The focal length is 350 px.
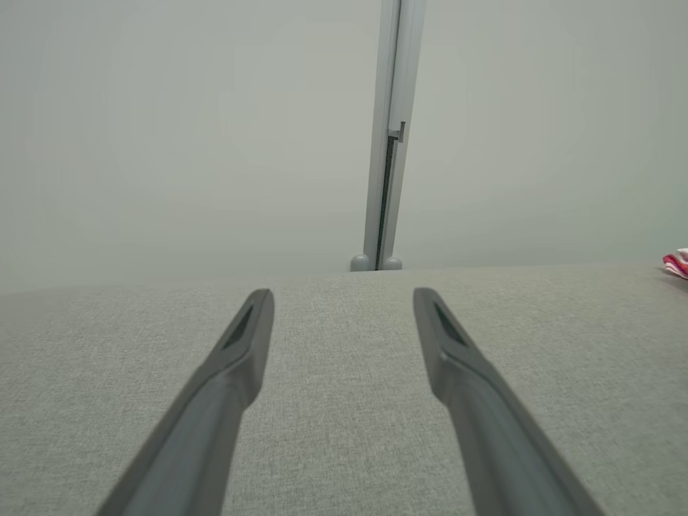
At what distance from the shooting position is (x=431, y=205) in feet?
2.312

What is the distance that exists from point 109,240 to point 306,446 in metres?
0.632

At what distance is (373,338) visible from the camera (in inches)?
11.17

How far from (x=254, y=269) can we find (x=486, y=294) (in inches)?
18.97

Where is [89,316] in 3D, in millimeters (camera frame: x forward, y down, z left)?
(314, 53, 230)

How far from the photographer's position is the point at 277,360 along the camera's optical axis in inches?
10.10

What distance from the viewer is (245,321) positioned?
88 millimetres

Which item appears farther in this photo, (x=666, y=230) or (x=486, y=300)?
(x=666, y=230)

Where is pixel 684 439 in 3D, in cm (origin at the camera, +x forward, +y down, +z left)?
(19.8, 11.3, -21.2)

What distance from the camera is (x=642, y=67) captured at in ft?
2.081

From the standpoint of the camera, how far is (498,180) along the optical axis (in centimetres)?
69.9

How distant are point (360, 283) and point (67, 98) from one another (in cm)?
54.9

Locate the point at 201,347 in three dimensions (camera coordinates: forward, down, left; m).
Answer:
(0.269, 0.070, 0.110)

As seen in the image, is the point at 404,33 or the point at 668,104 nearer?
the point at 404,33

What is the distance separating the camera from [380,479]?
0.176 m

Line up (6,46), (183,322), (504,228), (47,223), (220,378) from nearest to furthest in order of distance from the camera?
1. (220,378)
2. (183,322)
3. (6,46)
4. (47,223)
5. (504,228)

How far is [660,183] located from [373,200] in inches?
25.57

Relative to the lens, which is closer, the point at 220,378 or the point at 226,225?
the point at 220,378

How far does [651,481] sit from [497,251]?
637 mm

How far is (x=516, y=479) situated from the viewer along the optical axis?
5.2cm

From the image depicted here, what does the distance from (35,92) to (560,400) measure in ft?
2.538

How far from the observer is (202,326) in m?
0.298

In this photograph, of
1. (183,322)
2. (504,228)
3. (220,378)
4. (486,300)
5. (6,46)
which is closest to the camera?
(220,378)
